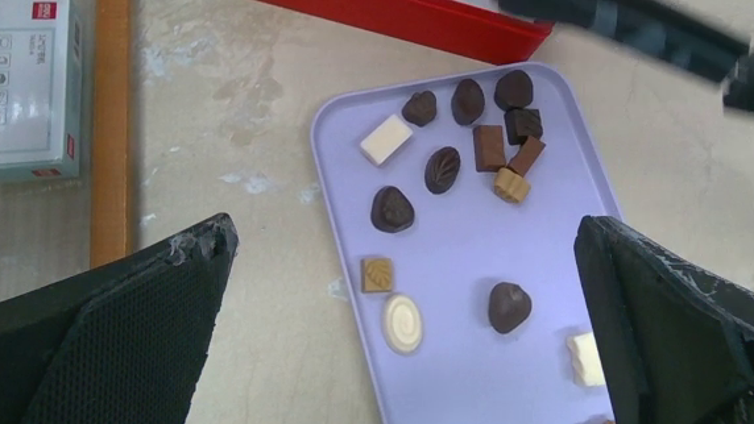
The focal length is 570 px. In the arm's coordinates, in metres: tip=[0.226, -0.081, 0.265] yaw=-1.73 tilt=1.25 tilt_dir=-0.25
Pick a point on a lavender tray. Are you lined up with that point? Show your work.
Lavender tray: at (460, 245)
Where the gripper would land if lowered vertically: (335, 316)
Gap right in the picture: about 0.086 m
Gap up in the picture: about 0.051 m
Picture right, in the arm's axes = (cos(yaw), sin(yaw)) = (cos(-1.73), sin(-1.73)) = (-0.159, -0.987)
Picture up, in the arm's axes = (-sin(yaw), cos(yaw)) = (0.987, -0.159)
Move = gap right * picture right + gap up * picture up = 0.086 * (-0.159, -0.987) + 0.051 * (0.987, -0.159) = (0.037, -0.093) m
Goal = tip + move = (0.226, -0.081) + (0.037, -0.093) = (0.263, -0.174) m
Distance to move = sqrt(0.037^2 + (-0.093)^2) = 0.100 m
Lined up (within 0.02 m)? 0.100 >= 0.02, so no
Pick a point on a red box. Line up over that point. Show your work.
Red box: at (381, 8)
Where the gripper would land if lowered vertically: (335, 316)
Gap right in the picture: about 0.014 m
Gap up in the picture: about 0.220 m
Picture right, in the arm's axes = (cos(yaw), sin(yaw)) = (cos(-1.73), sin(-1.73)) = (-0.159, -0.987)
Picture up, in the arm's axes = (-sin(yaw), cos(yaw)) = (0.987, -0.159)
Move = gap right * picture right + gap up * picture up = 0.014 * (-0.159, -0.987) + 0.220 * (0.987, -0.159) = (0.215, -0.049) m
Goal = tip + move = (0.226, -0.081) + (0.215, -0.049) = (0.441, -0.130) m
Distance to move = sqrt(0.215^2 + (-0.049)^2) = 0.221 m
Already lined up (within 0.02 m)? 0.221 >= 0.02, so no
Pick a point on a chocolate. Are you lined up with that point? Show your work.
Chocolate: at (443, 169)
Where the gripper would land if lowered vertically: (335, 316)
Gap right in the picture: about 0.069 m
Gap up in the picture: about 0.104 m
Picture right, in the arm's axes = (cos(yaw), sin(yaw)) = (cos(-1.73), sin(-1.73)) = (-0.159, -0.987)
Picture up, in the arm's axes = (-sin(yaw), cos(yaw)) = (0.987, -0.159)
Move = gap right * picture right + gap up * picture up = 0.069 * (-0.159, -0.987) + 0.104 * (0.987, -0.159) = (0.092, -0.085) m
Goal = tip + move = (0.226, -0.081) + (0.092, -0.085) = (0.318, -0.166) m
Distance to move = sqrt(0.092^2 + (-0.085)^2) = 0.125 m
Lined up (within 0.02 m)? 0.125 >= 0.02, so no
